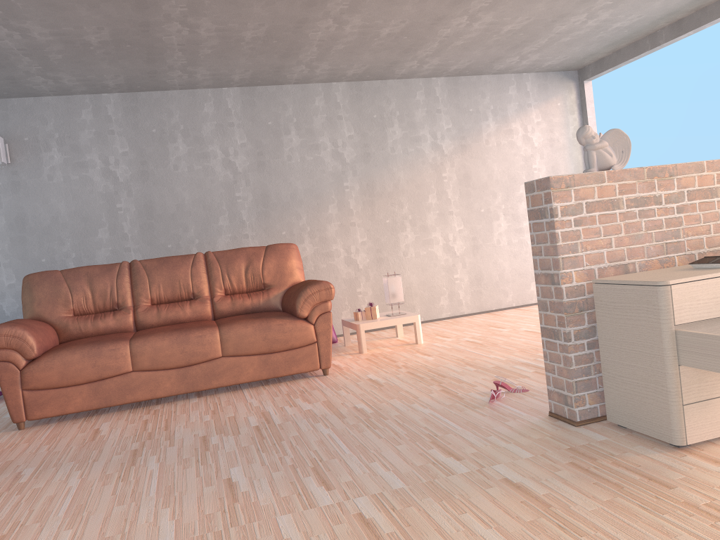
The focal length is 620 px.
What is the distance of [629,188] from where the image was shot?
8.83 feet

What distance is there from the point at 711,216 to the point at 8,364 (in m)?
3.91

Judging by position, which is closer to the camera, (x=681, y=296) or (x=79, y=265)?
(x=681, y=296)

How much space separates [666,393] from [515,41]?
4.06 meters

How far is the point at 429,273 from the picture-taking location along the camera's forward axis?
636 cm

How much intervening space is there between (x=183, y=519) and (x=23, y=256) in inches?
159

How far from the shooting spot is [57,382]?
150 inches

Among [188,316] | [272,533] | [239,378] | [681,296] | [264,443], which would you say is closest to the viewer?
[272,533]

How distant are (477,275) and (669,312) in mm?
4307

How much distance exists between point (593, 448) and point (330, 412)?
4.70 feet

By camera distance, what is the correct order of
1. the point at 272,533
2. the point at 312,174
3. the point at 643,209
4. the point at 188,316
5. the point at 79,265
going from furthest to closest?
the point at 312,174
the point at 79,265
the point at 188,316
the point at 643,209
the point at 272,533

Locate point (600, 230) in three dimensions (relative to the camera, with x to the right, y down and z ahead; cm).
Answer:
(102, -17, 265)

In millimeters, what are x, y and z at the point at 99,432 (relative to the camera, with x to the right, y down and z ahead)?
(-1471, 915, 3521)

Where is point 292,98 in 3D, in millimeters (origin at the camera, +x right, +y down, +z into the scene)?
(-650, -1646, 5970)

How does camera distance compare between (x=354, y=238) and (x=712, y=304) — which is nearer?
(x=712, y=304)

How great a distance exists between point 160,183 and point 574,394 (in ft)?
14.0

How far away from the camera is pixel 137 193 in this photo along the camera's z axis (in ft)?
18.4

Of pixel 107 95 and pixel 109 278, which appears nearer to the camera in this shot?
pixel 109 278

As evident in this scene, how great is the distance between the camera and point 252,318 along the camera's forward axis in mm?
4310

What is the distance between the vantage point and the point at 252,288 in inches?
192

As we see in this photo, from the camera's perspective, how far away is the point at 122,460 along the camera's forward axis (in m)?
2.94

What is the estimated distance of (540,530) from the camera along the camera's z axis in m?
1.78

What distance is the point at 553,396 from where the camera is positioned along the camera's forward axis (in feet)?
9.10
